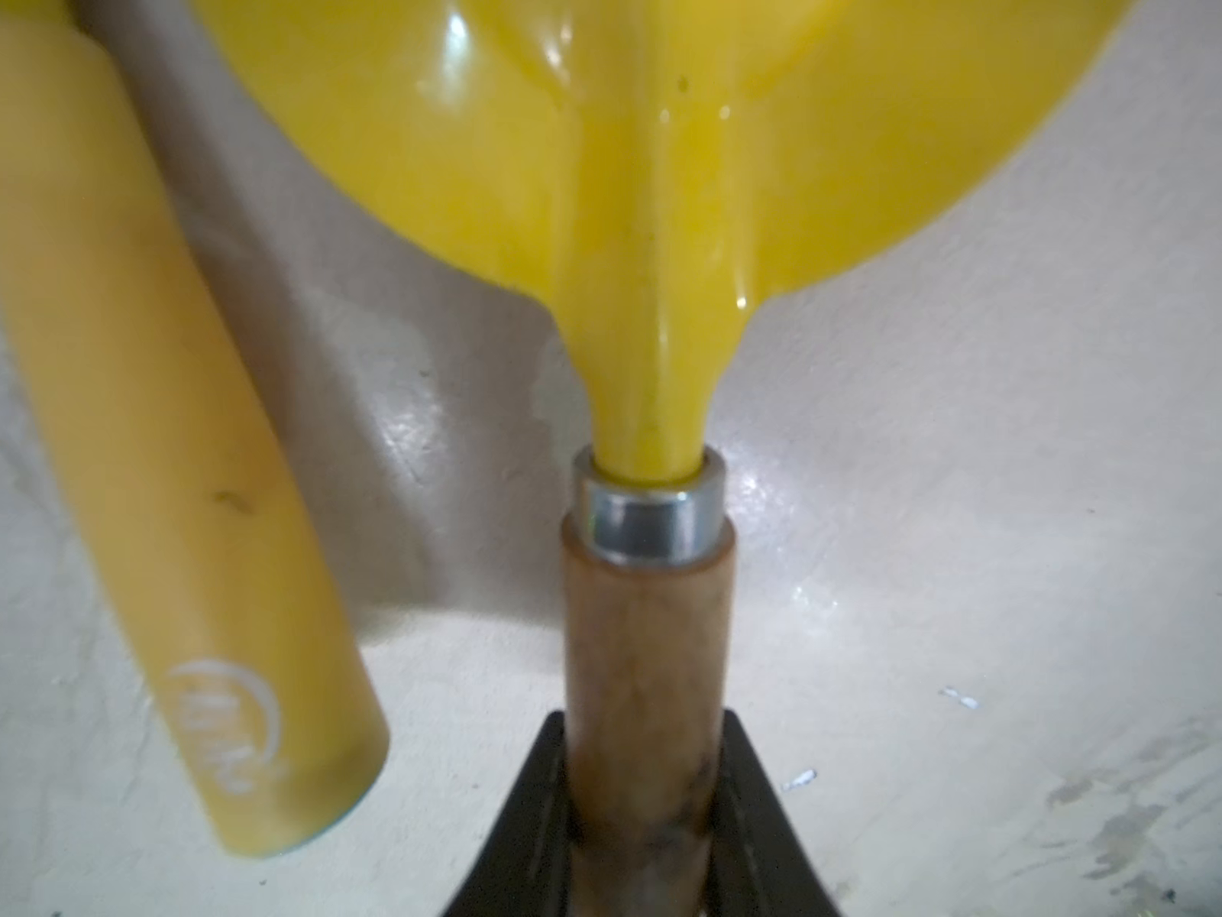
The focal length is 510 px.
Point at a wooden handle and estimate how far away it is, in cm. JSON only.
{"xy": [639, 746], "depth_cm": 6.2}
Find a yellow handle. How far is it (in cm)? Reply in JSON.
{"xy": [145, 406], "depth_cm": 5.9}
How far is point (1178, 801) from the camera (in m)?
0.19
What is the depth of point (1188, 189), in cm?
8.7
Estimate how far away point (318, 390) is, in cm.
8.0
